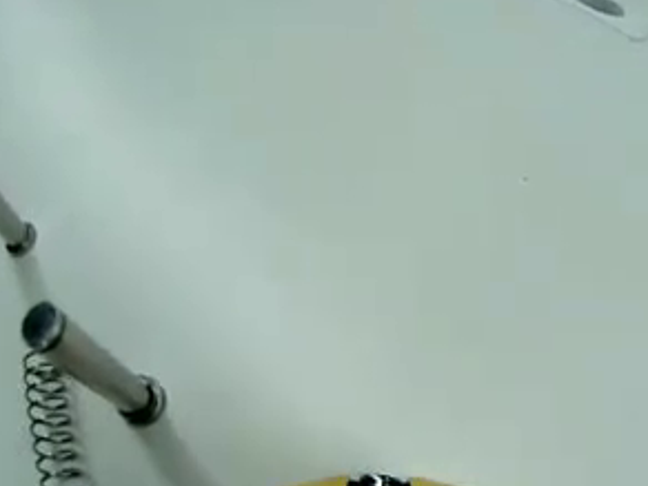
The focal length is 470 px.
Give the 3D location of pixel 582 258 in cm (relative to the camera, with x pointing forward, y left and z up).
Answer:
(15.2, -9.4, -0.5)

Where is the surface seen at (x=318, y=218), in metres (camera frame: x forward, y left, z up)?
(0.172, 0.002, 0.009)

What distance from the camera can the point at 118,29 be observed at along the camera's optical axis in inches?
11.21

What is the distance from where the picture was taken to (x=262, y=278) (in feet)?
0.522

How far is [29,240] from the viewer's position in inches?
7.03

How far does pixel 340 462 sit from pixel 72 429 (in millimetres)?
90

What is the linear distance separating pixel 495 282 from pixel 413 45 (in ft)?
0.490

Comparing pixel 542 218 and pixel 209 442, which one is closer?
pixel 209 442

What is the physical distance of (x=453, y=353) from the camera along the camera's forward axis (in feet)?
0.451

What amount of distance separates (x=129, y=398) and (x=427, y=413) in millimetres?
87

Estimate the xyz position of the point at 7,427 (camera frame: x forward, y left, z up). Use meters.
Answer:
(0.133, 0.118, -0.064)

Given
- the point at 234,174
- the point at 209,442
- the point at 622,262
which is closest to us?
the point at 209,442

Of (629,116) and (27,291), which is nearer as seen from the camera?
(27,291)

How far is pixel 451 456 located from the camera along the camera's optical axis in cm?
11.9

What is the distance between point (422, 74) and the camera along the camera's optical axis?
220 mm

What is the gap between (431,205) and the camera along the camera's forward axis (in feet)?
0.562

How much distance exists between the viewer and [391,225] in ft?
0.550

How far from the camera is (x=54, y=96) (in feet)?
0.807

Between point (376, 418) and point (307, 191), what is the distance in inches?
3.52

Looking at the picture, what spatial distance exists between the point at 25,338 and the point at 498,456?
0.126 meters

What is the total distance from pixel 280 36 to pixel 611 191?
193mm

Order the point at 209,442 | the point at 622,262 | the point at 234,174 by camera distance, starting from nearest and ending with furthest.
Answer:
the point at 209,442 → the point at 622,262 → the point at 234,174

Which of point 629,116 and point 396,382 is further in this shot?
point 629,116
